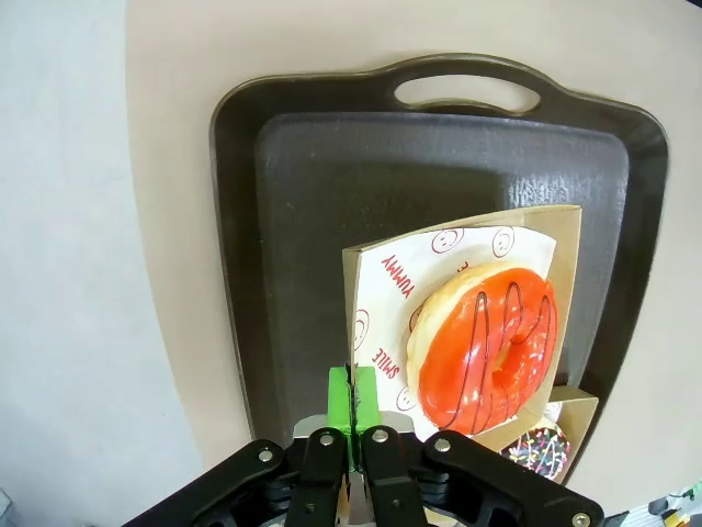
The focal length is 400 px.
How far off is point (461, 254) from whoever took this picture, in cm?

around 15.6 cm

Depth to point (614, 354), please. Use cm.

around 25.3 cm

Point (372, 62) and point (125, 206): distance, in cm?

around 116.1 cm

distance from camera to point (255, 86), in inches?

around 7.5 in

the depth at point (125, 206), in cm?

around 111.3 cm

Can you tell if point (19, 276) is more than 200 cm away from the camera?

no

